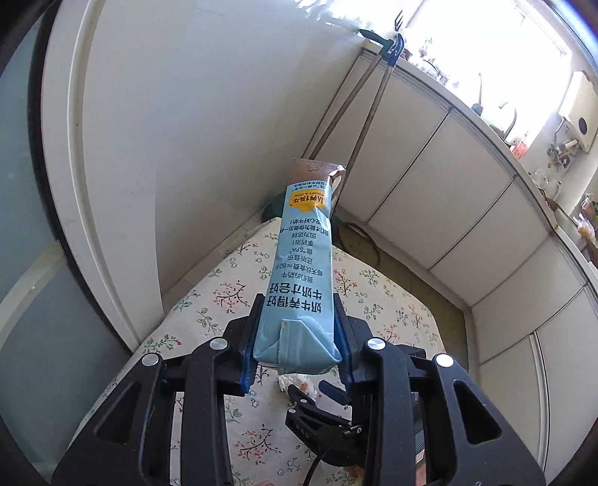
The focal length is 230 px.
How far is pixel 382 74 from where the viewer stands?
2.117 feet

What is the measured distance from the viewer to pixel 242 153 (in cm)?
48.7

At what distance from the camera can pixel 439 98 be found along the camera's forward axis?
607 millimetres

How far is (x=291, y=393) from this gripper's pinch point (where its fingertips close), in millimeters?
170

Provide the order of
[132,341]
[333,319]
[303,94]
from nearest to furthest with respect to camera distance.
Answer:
[333,319] < [132,341] < [303,94]

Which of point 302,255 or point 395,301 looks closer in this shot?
point 302,255

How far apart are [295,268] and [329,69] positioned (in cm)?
69.8

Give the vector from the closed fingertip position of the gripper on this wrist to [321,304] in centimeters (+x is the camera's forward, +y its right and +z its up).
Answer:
(-4.1, 0.9, 1.1)

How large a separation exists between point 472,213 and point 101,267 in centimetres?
111.4

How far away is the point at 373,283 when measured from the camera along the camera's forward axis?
0.461 metres

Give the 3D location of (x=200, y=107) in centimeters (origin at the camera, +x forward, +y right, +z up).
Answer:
(28.1, -14.8, 20.6)

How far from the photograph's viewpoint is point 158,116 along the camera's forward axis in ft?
0.729

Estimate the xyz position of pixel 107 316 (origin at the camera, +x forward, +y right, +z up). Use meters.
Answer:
(0.158, -0.185, -0.069)

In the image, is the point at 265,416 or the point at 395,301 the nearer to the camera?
the point at 265,416

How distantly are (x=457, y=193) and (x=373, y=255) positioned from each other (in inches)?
18.78

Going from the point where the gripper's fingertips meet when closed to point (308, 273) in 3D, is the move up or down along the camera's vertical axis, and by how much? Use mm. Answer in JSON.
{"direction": "up", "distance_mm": 23}

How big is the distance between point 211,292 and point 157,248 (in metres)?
0.174

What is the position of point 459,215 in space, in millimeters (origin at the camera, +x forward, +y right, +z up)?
(811, 684, 123)

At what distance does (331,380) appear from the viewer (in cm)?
29.3

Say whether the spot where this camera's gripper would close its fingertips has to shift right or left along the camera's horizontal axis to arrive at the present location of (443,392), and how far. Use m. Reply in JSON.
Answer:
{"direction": "right", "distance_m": 0.043}

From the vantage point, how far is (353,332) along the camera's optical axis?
8.5cm

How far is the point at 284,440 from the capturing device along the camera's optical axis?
8.37 inches

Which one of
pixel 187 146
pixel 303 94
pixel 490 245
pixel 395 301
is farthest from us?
pixel 490 245

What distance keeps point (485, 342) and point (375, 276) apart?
87.3 cm

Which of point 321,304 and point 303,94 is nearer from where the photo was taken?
point 321,304

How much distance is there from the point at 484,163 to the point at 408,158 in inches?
13.12

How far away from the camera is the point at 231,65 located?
0.867 feet
